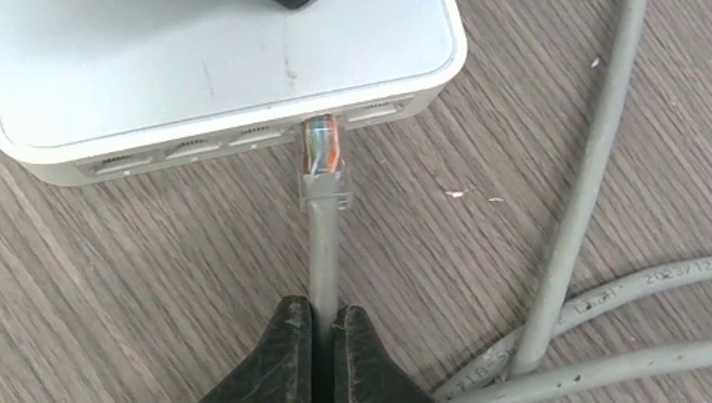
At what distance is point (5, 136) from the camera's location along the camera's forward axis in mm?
124

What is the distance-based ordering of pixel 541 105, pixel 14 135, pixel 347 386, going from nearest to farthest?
pixel 347 386, pixel 14 135, pixel 541 105

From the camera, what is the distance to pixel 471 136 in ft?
0.550

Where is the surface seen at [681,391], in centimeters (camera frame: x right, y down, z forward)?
(8.5, 5.0, 16.5)

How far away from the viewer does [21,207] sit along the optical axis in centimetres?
14.3

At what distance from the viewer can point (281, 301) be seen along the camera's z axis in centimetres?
14.2

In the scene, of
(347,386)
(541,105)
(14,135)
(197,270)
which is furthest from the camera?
(541,105)

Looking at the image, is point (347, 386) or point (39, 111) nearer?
point (347, 386)

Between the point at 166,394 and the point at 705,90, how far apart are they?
0.166m

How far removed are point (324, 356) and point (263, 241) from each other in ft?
0.172

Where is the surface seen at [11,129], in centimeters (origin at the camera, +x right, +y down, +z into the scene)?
(-6.8, -1.4, 12.5)

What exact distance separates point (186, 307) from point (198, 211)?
2.3 cm

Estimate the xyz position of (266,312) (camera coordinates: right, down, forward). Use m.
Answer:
(-0.021, 0.026, 0.149)

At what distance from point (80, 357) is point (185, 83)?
2.57 inches

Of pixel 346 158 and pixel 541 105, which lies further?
pixel 541 105

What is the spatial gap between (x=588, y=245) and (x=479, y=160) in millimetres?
37

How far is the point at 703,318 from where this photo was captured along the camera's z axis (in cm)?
17.0

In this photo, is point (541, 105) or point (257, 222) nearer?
point (257, 222)

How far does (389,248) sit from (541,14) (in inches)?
3.09

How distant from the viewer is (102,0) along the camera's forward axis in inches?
5.22

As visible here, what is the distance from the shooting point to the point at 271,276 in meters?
0.151

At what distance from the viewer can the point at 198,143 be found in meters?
0.140

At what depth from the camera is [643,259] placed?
0.171 meters
